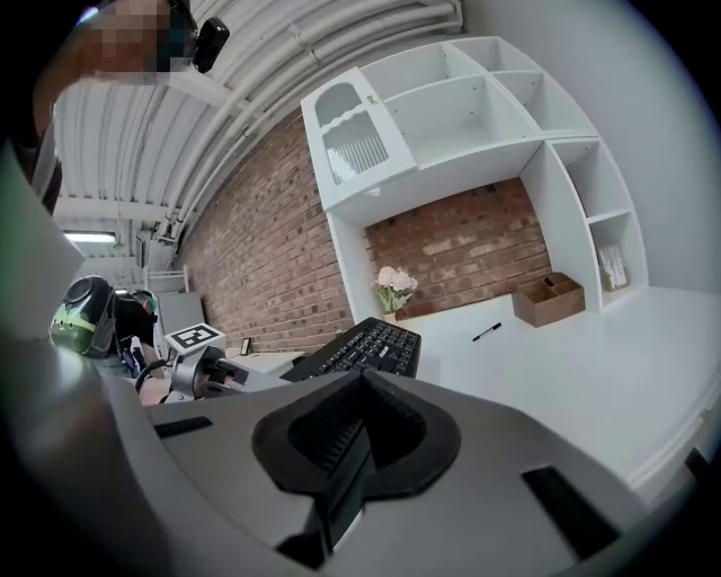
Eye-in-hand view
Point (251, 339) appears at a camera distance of 125.7 cm.
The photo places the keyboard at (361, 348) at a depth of 28.0 cm.
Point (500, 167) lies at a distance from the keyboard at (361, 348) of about 69.7 cm.
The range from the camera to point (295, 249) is 98.4 cm.
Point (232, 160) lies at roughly 124.9 cm from the camera.
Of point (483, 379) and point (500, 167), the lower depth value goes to point (483, 379).
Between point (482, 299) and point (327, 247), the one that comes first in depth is point (482, 299).
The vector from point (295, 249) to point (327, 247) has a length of 23.6 cm.
